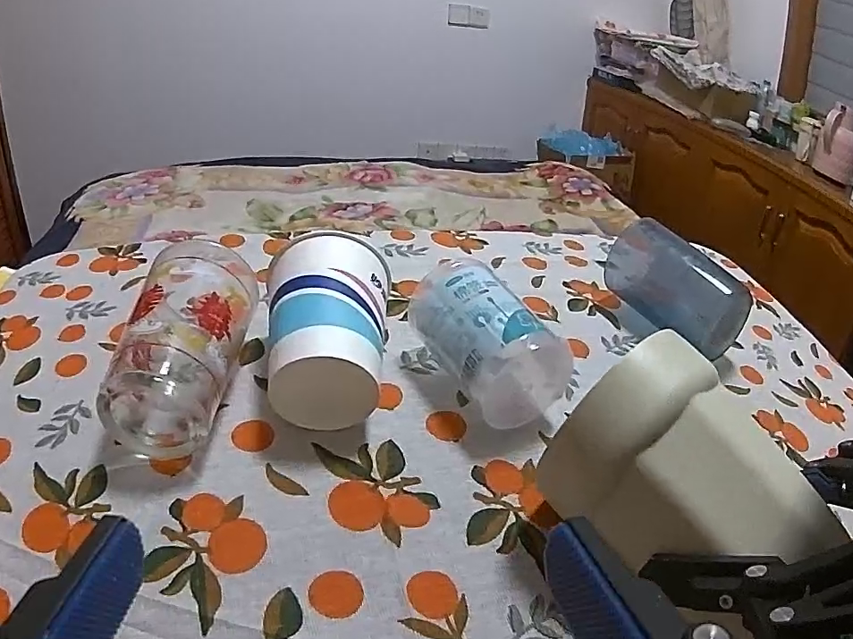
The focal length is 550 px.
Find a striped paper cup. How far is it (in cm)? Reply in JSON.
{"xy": [324, 340], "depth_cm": 24.0}
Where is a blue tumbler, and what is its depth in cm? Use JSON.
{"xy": [677, 292], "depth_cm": 31.4}
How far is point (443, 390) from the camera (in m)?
0.297
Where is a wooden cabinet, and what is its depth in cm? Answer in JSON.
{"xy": [752, 197], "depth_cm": 126.7}
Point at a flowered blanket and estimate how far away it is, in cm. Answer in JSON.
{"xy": [350, 193], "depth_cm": 124.8}
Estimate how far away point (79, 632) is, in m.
0.080
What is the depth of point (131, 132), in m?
1.940
